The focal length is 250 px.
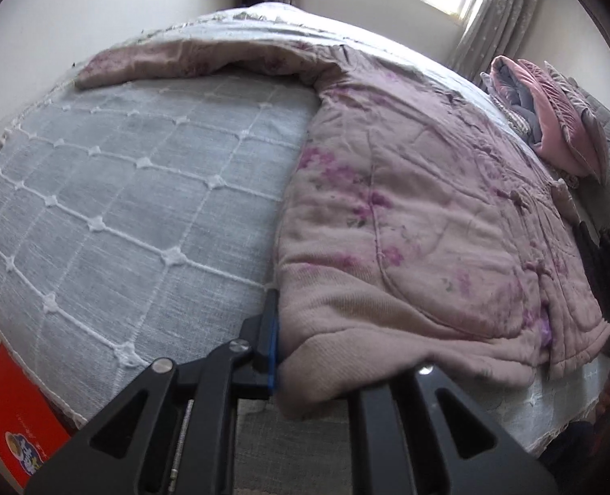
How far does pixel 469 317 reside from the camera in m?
0.119

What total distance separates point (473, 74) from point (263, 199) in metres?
2.698

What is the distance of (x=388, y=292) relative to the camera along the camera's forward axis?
0.388 ft

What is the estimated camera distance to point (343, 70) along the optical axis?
0.283m

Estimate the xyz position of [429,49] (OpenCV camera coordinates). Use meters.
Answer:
(1.290, -1.939, 1.666)

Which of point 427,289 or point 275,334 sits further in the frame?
point 427,289

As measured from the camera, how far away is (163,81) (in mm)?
256

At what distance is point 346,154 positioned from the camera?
0.184m

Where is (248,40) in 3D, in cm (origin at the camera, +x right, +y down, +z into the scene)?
(-7.7, -29.9, 26.2)

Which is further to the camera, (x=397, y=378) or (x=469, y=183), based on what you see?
(x=469, y=183)

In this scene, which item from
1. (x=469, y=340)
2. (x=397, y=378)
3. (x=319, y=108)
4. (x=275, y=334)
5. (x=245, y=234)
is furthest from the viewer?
(x=319, y=108)

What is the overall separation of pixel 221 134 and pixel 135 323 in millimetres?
178

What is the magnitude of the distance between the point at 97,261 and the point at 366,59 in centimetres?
52.7

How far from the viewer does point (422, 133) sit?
23.4 centimetres

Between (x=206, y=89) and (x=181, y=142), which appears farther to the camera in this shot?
(x=206, y=89)

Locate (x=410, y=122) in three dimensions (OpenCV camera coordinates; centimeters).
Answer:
(12.3, -14.2, 24.2)

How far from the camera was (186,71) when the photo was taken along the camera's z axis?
0.878 feet

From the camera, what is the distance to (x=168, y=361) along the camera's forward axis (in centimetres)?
6.4

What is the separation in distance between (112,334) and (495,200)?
0.355 m

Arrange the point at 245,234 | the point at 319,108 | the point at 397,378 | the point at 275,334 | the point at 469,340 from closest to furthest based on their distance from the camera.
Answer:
the point at 397,378
the point at 275,334
the point at 469,340
the point at 245,234
the point at 319,108

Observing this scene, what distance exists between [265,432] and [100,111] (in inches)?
14.52

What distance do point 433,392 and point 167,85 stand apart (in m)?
0.399

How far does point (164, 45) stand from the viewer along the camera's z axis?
26.1cm
